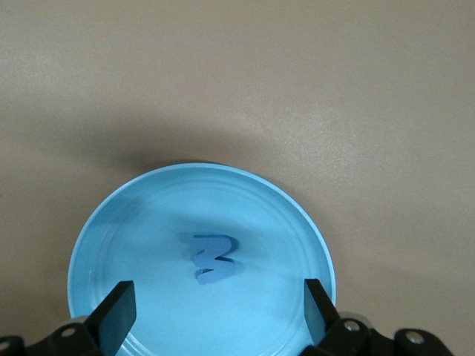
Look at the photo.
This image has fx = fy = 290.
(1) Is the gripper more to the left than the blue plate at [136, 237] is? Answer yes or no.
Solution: no
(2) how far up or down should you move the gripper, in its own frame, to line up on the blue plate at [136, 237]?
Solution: up by 0.7 cm
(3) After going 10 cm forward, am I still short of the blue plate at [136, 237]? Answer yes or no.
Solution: no
